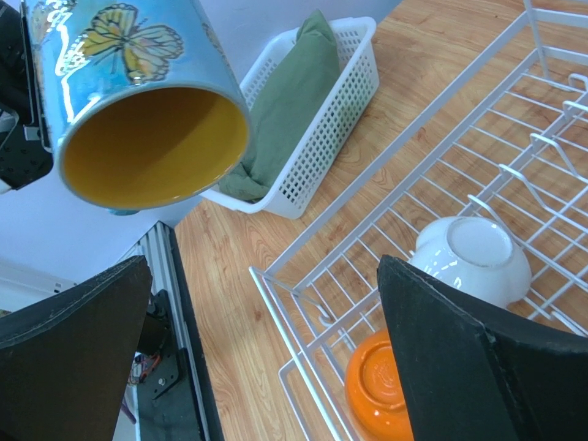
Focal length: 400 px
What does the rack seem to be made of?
It seems to be made of white-coated metal wire.

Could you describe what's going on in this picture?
A light blue cup with a butterfly design and a yellowish inside is held up near the camera, above a wooden surface. Below it is a white wire dish rack with upside-down white and orange dishes in it. A white plastic basket holding a folded green cloth sits behind.

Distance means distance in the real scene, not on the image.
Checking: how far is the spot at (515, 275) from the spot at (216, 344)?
Approximately 0.44 metres.

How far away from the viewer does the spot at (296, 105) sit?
Approximately 0.63 metres.

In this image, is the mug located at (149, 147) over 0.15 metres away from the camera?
Yes.

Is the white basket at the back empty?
No, it isn't.

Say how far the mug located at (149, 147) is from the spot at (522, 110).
Approximately 0.47 metres.

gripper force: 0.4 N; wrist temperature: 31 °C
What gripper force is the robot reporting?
The reported gripper force is 0.4 N.

